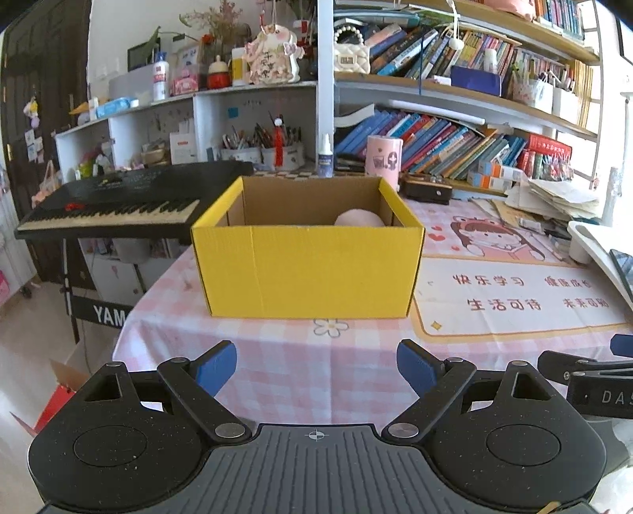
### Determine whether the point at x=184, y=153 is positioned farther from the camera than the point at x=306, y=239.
Yes

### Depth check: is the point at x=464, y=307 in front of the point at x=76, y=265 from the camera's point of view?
Yes

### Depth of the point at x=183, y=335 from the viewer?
32.0 centimetres

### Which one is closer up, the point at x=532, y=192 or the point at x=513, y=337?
The point at x=513, y=337

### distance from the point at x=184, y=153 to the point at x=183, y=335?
76.7 centimetres

